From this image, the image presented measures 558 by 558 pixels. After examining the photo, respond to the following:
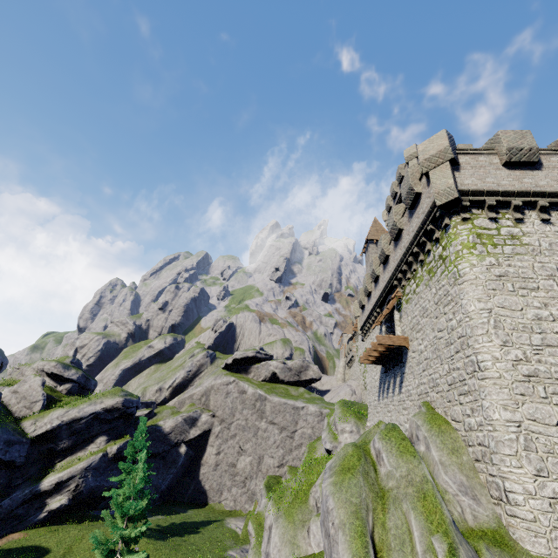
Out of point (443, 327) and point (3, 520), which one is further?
point (3, 520)

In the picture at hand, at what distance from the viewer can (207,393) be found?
4881 cm

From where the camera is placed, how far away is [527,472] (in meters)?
7.82

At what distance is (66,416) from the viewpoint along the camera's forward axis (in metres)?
32.0

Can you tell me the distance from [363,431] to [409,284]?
17156 millimetres

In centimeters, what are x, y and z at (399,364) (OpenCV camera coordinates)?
(771, 543, 1781)

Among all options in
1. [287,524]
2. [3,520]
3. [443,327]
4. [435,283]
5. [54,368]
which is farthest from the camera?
[54,368]

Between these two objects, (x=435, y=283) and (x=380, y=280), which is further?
(x=380, y=280)

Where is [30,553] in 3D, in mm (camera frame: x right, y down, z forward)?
(-21629, 23910, 24328)

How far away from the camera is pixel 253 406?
44.4m

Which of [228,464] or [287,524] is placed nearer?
[287,524]

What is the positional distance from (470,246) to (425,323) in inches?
181

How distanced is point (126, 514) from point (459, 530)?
67.9 ft

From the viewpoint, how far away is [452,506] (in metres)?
8.57

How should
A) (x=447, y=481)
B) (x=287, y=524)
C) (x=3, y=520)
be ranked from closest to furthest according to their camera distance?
1. (x=447, y=481)
2. (x=287, y=524)
3. (x=3, y=520)

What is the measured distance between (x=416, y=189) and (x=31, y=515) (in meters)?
44.8

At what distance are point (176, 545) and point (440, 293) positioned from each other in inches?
1353

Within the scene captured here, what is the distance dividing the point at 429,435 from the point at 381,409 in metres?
11.3

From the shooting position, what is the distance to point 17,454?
28.6m

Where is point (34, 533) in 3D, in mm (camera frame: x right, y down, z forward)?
(-23284, 24197, 26562)

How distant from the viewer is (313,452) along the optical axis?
3356 centimetres

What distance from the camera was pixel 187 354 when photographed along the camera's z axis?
219 ft

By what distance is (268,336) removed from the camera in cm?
7656
